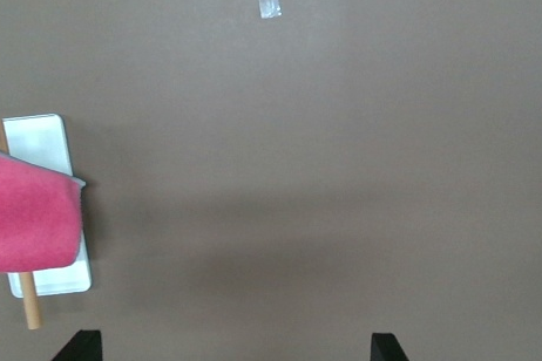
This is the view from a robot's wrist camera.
Projected onto the approach axis, the distance from the fingertips to the pink cloth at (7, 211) comes to 31.5 centimetres.
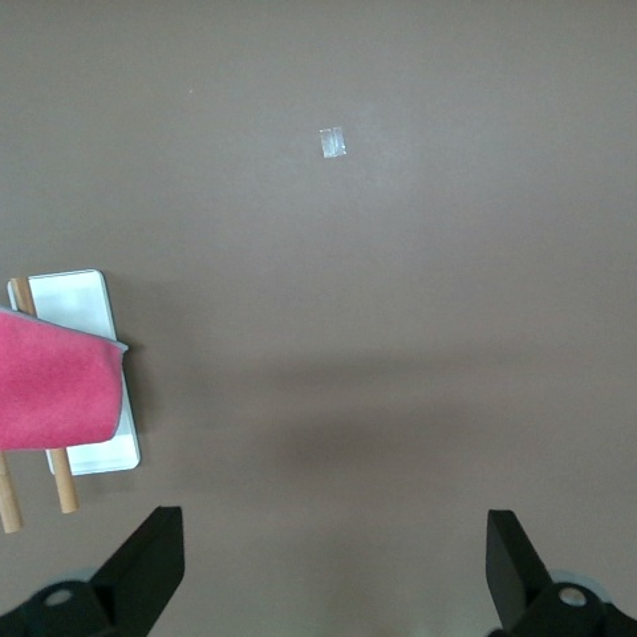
Projected onto the approach axis, the distance from the fingertips to the pink cloth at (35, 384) comes to 31.9 centimetres.
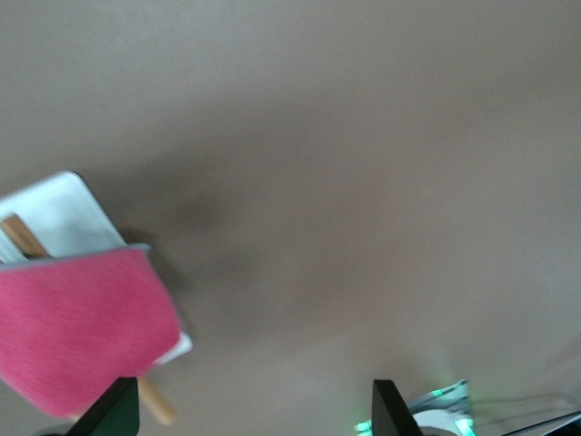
Projected onto the approach axis, the distance from the fingertips to the pink cloth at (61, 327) comes to 13.0 centimetres.
